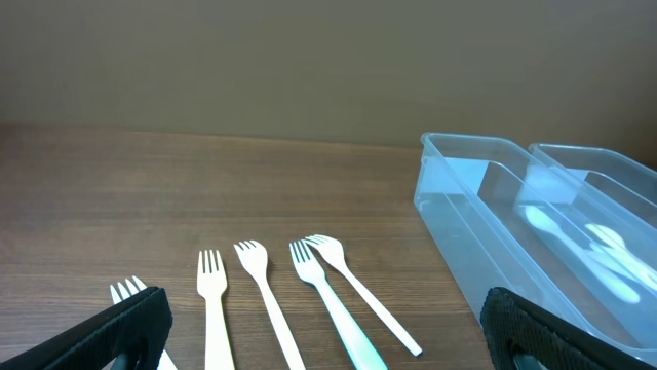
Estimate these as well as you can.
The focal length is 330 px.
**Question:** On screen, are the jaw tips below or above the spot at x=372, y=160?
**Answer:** The jaw tips appear below the spot at x=372, y=160 in the picture.

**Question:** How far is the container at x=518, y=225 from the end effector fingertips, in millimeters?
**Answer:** 441 mm, roughly.

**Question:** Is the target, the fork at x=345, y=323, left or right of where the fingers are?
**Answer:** From what I can see, right.

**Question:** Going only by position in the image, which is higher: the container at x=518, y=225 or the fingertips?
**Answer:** In the image, the container at x=518, y=225 appears higher than the fingertips.

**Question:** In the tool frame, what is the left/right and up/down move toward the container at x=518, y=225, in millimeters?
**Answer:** Move 258 mm to the right and 175 mm down.

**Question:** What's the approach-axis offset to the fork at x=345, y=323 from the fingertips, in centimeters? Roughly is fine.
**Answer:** 13 cm in the pointing direction.

